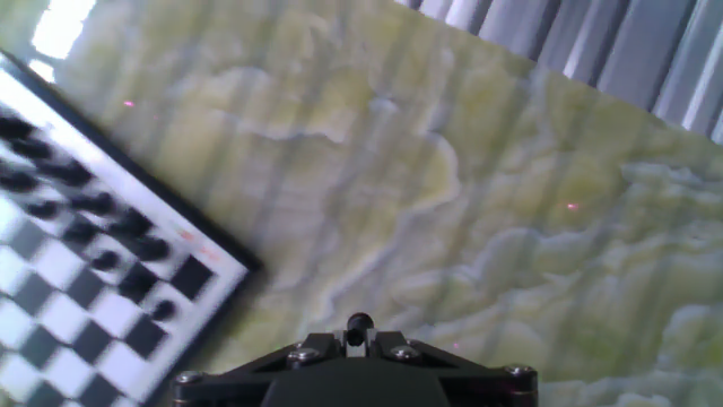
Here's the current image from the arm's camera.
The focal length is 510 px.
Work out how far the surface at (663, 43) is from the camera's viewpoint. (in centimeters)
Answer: Approximately 33.1 cm.
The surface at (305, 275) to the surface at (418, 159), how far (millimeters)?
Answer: roughly 106 mm
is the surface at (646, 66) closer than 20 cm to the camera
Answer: no
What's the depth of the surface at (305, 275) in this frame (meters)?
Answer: Roughly 0.333 m.
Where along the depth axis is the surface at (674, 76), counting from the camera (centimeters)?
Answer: I'd estimate 33.0 cm.
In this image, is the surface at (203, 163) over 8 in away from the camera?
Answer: yes
